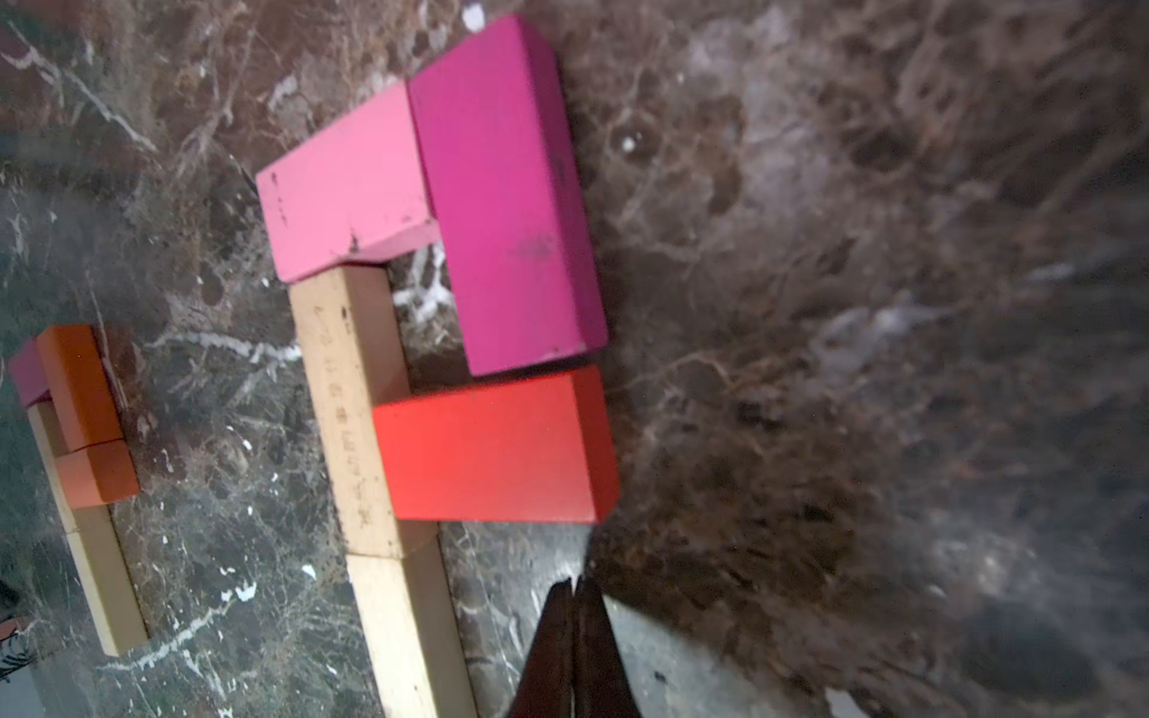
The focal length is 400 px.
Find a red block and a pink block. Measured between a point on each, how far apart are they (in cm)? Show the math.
Red block: pixel (497, 452), depth ≈ 8.8 cm
Pink block: pixel (488, 108), depth ≈ 7.8 cm
Gap in the image plane ≈ 6.4 cm
Depth gap = 8.8 - 7.8 = 1.0 cm
Straight-line distance = sqrt(gap in the image plane^2 + depth gap^2) = sqrt(6.4^2 + 1.0^2) = 6.5 cm
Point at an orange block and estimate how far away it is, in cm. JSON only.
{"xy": [97, 472], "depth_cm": 21.1}
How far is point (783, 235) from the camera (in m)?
0.073
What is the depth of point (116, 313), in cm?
20.3
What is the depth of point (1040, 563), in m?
0.064
